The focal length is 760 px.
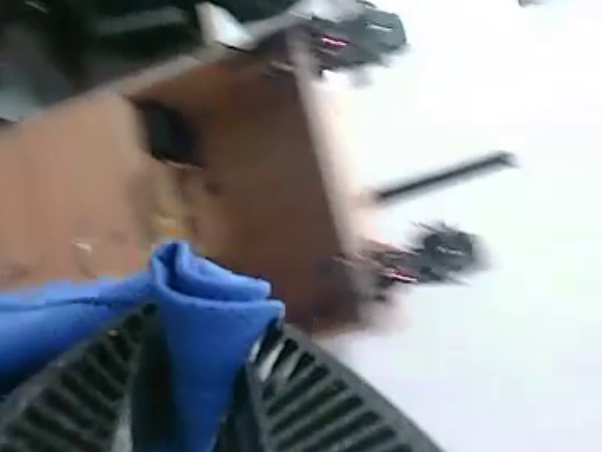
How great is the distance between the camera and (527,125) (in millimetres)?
1620

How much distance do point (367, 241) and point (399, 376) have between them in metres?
0.39

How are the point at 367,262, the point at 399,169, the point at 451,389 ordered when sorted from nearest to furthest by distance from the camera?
the point at 367,262
the point at 451,389
the point at 399,169

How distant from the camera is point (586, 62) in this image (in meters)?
1.63

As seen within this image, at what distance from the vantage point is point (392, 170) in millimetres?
1689

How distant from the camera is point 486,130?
1.65 m

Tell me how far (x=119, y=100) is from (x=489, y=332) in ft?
2.67

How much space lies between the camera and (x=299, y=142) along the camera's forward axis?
1292 mm

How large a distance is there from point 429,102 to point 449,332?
532 mm

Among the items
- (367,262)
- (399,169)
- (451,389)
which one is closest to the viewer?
(367,262)

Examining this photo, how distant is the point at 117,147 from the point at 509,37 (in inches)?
37.55

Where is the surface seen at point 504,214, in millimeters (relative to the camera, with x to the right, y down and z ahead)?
(409, -25, 1561)

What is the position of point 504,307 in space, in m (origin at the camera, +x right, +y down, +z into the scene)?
(0.387, 0.155, 1.492)

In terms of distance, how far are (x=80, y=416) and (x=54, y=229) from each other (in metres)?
1.22

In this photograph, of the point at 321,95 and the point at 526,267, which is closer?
the point at 321,95

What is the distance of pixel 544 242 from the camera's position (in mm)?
1514

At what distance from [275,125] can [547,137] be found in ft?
2.03

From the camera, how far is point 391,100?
1.76 metres

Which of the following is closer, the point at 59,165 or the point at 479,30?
the point at 59,165

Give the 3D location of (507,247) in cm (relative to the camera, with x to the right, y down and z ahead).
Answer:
(40.6, 4.1, 153.3)

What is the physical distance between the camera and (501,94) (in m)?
1.67

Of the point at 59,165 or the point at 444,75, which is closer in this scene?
the point at 59,165

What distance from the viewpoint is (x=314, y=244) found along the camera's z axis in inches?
48.86
